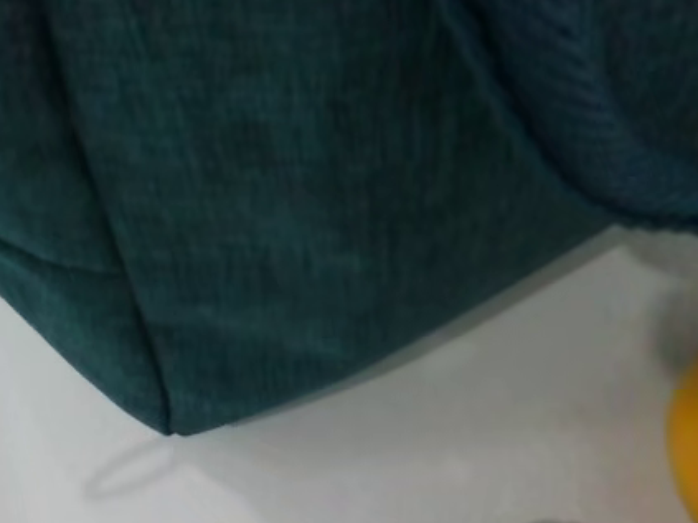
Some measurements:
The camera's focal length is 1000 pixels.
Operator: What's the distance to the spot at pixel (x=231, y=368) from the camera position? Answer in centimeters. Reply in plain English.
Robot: Along the camera's viewing axis, the spot at pixel (x=231, y=368) is 17.7 cm out.
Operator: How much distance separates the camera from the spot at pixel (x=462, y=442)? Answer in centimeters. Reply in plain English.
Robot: The distance from the camera to the spot at pixel (x=462, y=442) is 22.2 cm.
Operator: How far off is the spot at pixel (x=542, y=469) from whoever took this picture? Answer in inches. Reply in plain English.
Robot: From the lens, the spot at pixel (x=542, y=469) is about 8.6 in away.
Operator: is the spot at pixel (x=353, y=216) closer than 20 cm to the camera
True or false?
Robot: true
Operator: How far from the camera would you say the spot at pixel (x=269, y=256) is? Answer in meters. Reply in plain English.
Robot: The spot at pixel (x=269, y=256) is at a depth of 0.144 m.
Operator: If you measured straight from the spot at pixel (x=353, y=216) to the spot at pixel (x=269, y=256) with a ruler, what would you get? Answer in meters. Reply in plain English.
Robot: Straight-line distance, the spot at pixel (x=353, y=216) to the spot at pixel (x=269, y=256): 0.015 m.
